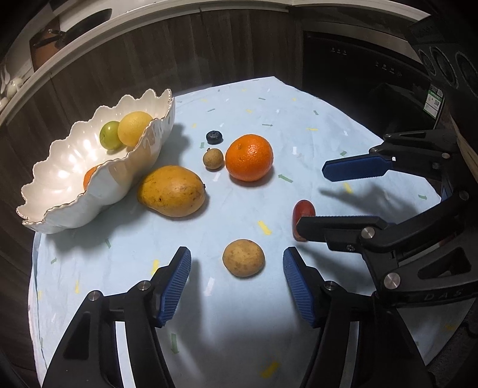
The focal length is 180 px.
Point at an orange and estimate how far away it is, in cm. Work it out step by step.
Location: (249, 156)
Endpoints: (225, 158), (273, 158)
Apparent span = 273 − 225 = 48 px
Physical span ≈ 4.4 cm
Depth = focal length × physical span / apparent span = 180 × 4.4 / 48 = 16.5 cm
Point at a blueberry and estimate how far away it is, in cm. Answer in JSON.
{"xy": [214, 136], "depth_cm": 22.5}
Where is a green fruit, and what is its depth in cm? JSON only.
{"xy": [110, 140], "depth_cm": 22.1}
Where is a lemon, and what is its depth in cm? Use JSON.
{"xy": [131, 126], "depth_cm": 20.3}
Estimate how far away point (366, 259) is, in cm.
6.5
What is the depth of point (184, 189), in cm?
14.4
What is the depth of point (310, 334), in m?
0.090
